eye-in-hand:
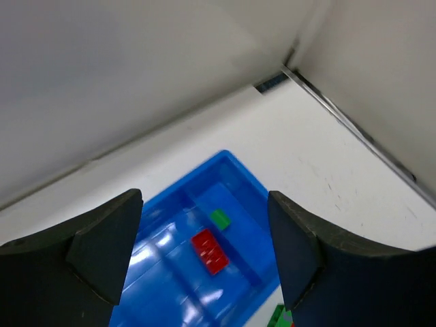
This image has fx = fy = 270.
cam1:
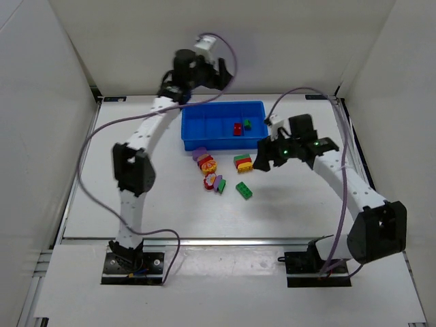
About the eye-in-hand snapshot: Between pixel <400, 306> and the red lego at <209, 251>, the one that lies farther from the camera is the red lego at <209, 251>.
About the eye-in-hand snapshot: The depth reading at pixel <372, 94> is 64.9 centimeters.
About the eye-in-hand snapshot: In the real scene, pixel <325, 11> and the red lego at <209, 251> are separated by 59.8 centimeters, point to point.
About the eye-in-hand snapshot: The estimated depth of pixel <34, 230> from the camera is 40.0 centimeters.
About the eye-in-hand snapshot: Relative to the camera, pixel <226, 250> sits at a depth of 41.9 centimeters.
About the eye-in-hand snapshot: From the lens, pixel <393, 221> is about 53.9 centimeters away.
